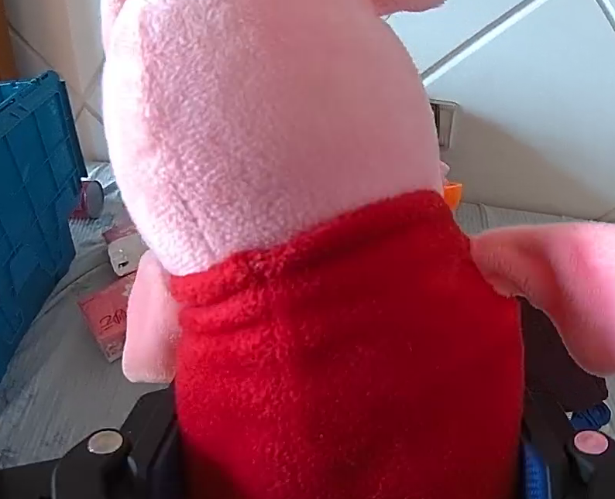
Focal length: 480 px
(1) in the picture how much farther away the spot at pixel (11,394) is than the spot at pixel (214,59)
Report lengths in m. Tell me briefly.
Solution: That's about 0.452 metres.
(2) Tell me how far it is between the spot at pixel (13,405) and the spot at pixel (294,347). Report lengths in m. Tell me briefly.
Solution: Best guess: 0.616 metres.
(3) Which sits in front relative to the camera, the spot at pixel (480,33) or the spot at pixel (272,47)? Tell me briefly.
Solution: Pretty sure it's the spot at pixel (272,47).
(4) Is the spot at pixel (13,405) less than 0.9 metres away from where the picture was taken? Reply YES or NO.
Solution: YES
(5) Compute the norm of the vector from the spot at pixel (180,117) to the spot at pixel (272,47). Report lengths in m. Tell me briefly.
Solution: roughly 0.021 metres
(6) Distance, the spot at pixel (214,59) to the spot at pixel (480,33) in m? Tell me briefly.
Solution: Estimated: 0.703 metres.
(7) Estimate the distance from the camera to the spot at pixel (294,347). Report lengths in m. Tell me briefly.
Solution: Its depth is about 0.081 metres.
